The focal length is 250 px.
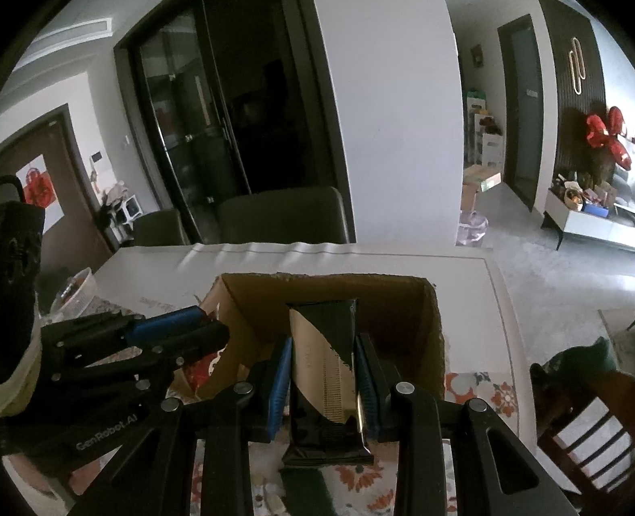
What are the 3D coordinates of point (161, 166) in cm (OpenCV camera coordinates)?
(-124.6, -75.3, 160.9)

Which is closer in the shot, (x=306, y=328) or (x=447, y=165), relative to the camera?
(x=306, y=328)

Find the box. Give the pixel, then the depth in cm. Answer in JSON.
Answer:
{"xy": [200, 370], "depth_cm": 13.9}

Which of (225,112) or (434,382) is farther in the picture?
(225,112)

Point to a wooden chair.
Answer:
(590, 432)

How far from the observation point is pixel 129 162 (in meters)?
1.537

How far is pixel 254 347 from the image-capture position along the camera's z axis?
1.112 ft

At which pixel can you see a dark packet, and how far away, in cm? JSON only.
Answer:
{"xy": [324, 437], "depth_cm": 8.3}

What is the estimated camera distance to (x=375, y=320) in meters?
0.261

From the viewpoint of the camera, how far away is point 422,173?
43.85 inches

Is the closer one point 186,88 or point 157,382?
point 157,382

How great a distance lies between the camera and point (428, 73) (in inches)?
31.61

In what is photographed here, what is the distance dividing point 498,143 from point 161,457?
3557 millimetres

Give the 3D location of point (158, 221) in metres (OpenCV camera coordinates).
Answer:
(-0.600, -0.145, 0.794)

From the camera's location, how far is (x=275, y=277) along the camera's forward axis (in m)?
0.258

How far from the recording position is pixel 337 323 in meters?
0.117

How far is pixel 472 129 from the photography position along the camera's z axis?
2.626 m

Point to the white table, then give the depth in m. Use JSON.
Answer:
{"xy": [465, 271], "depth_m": 0.415}

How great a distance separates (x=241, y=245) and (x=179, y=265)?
206mm

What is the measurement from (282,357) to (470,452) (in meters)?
0.078

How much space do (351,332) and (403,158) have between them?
1189mm
